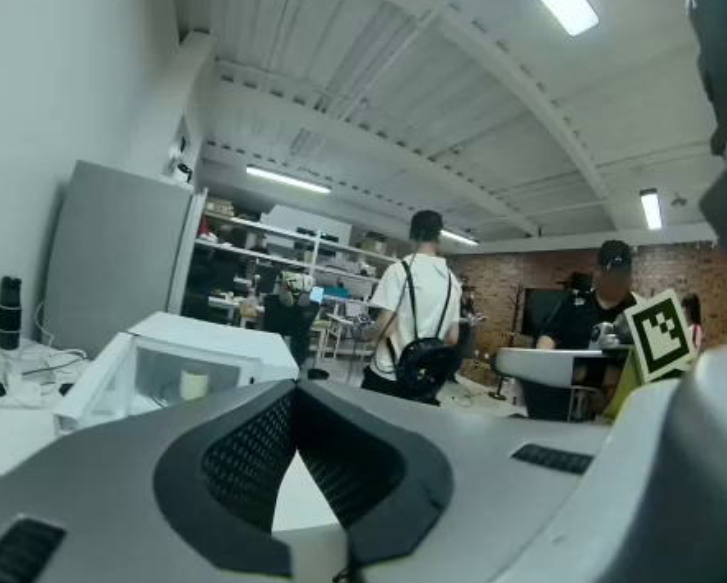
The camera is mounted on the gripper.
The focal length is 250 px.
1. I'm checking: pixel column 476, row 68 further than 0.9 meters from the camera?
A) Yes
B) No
A) Yes
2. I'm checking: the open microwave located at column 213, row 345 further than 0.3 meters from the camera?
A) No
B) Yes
B) Yes
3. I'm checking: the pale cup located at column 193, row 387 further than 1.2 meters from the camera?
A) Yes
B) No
B) No
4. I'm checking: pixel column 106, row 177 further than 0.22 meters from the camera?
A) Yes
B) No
A) Yes
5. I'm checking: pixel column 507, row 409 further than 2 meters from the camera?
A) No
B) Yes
B) Yes
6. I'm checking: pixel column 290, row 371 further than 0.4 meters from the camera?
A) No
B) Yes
B) Yes
